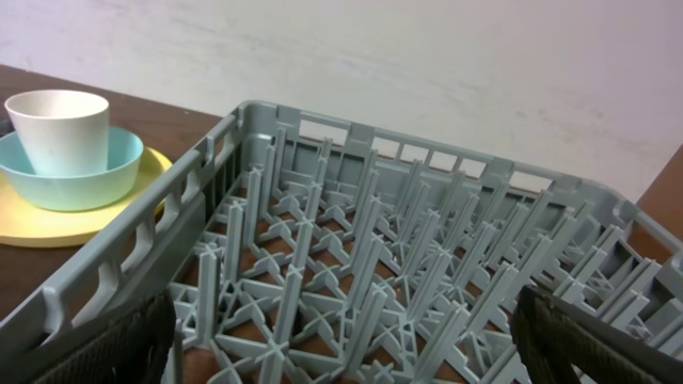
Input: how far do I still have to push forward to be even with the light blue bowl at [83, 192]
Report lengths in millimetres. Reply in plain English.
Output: The gripper's remaining advance to be level with the light blue bowl at [83, 192] is 206 mm.
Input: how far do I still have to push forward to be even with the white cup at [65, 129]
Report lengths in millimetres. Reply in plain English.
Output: The gripper's remaining advance to be level with the white cup at [65, 129] is 222 mm.
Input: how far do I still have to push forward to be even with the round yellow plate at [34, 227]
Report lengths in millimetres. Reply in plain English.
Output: The gripper's remaining advance to be level with the round yellow plate at [34, 227] is 184 mm.
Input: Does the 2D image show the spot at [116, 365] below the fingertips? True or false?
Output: True.
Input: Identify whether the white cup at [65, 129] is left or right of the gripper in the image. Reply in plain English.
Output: To center on the white cup at [65, 129], the arm must translate left.
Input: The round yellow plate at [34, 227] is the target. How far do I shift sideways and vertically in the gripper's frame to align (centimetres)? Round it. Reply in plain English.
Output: In the gripper frame, pointing the fingers straight at the round yellow plate at [34, 227] calls for a shift of 27 cm left and 8 cm down.
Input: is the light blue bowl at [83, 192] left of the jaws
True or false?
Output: True
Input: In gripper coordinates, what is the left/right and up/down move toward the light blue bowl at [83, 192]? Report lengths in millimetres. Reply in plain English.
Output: The sideways and vertical offset from the gripper's axis to the light blue bowl at [83, 192] is 230 mm left and 59 mm down.
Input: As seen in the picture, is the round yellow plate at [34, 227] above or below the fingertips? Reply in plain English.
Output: The round yellow plate at [34, 227] appears above the fingertips in the picture.
